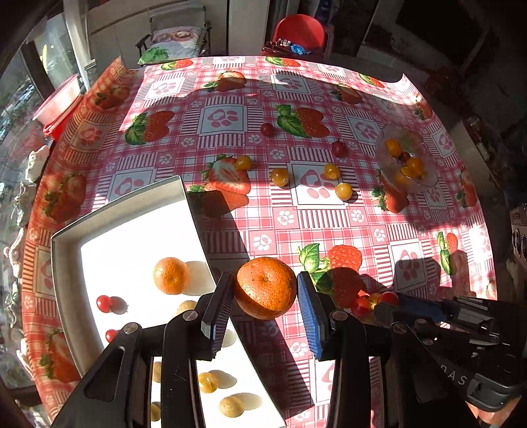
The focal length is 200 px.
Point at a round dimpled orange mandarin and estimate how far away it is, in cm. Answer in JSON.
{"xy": [265, 288], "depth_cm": 10.7}
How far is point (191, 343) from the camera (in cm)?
6.5
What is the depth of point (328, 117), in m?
0.31
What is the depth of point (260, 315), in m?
0.11
